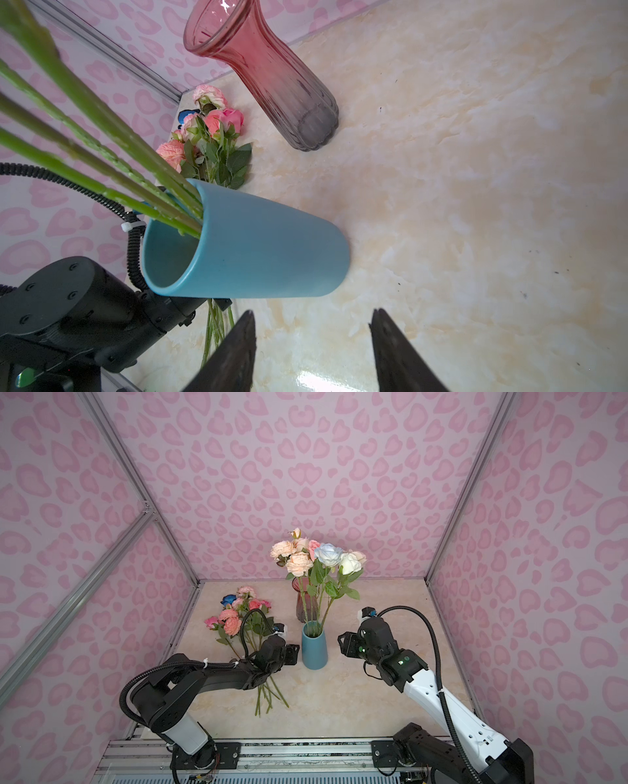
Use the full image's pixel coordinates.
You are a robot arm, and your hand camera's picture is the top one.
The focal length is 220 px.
[request] How far are the tips of the gripper jaws from the blue vase at [255, 244]?
[reply] 0.077 meters
